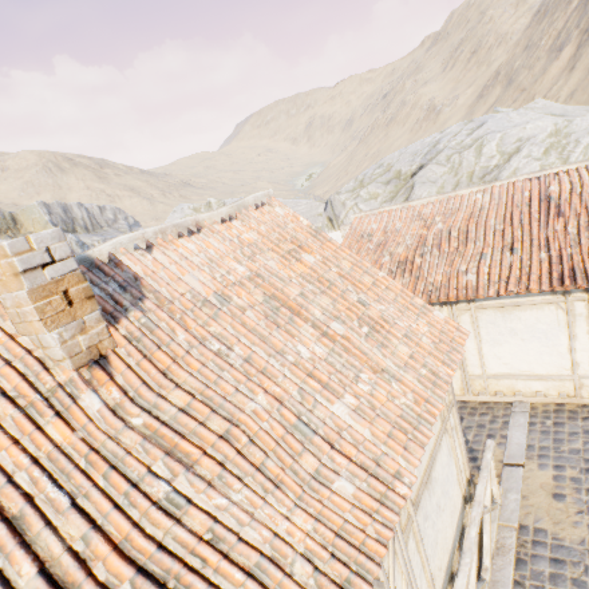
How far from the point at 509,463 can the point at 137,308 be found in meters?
7.26

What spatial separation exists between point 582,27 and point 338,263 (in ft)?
185

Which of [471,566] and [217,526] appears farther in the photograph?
[471,566]

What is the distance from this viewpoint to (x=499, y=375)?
950 cm

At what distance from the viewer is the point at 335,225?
23475mm

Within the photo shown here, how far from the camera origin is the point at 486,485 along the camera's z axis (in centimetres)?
621

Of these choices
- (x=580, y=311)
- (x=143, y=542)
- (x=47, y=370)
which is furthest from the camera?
(x=580, y=311)

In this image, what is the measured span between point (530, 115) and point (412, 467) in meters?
24.2

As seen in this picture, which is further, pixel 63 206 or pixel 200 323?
pixel 63 206

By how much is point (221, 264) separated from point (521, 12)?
95451mm

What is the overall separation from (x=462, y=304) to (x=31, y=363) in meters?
8.22

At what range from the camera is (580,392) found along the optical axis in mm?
8773

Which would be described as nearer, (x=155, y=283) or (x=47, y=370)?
(x=47, y=370)

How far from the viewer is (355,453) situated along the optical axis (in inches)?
170

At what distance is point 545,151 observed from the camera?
18.9 meters

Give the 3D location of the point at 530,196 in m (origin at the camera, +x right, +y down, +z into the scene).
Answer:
(5.48, -2.26, 9.79)

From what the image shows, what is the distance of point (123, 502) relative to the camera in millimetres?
3216

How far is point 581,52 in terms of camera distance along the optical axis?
43.9 m

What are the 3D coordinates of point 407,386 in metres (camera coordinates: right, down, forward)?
(1.48, 1.20, 5.47)

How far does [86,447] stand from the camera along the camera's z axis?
3364mm

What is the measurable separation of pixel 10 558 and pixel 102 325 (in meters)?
1.96

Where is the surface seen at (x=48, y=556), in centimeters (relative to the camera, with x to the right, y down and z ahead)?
(-162, 173, 282)

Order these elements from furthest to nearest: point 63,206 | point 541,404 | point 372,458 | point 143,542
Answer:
point 63,206 → point 541,404 → point 372,458 → point 143,542
